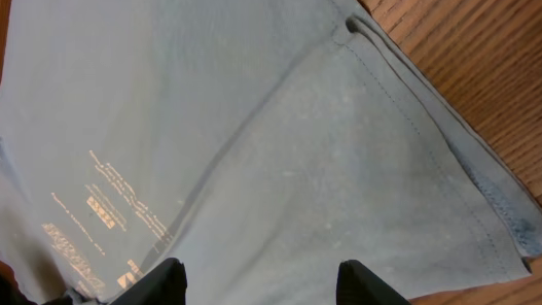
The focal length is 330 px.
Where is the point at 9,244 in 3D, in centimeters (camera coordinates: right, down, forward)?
(-43.9, 15.5, 54.1)

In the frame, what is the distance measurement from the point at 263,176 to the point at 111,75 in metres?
0.15

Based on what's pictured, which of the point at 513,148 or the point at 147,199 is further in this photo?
the point at 147,199

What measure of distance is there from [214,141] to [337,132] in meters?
0.09

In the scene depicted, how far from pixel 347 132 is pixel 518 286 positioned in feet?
0.40

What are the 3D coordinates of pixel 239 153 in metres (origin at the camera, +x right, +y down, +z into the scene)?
(-0.022, 0.000, 0.231)

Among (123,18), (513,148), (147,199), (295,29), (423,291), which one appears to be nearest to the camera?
(513,148)

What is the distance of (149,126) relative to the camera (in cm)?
26.4

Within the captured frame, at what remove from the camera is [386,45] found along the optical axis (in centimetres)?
16.3

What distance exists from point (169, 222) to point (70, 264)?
0.827ft

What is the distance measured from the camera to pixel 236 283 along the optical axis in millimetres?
288

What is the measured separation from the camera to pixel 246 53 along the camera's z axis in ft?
0.65

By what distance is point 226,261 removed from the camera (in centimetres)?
28.2

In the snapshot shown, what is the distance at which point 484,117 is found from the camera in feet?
0.51

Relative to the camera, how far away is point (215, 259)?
0.946 feet

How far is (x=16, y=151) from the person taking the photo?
0.40 meters

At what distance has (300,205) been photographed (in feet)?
0.73

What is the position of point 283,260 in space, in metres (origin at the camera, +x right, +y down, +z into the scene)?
(0.009, 0.081, 0.250)

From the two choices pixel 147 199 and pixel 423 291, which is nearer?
pixel 423 291

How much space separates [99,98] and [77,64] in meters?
0.03

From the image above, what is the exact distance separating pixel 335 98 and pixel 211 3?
3.67 inches

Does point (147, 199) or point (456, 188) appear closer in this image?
point (456, 188)

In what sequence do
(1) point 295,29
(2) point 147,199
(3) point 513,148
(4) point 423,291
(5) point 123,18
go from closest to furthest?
1. (3) point 513,148
2. (1) point 295,29
3. (4) point 423,291
4. (5) point 123,18
5. (2) point 147,199
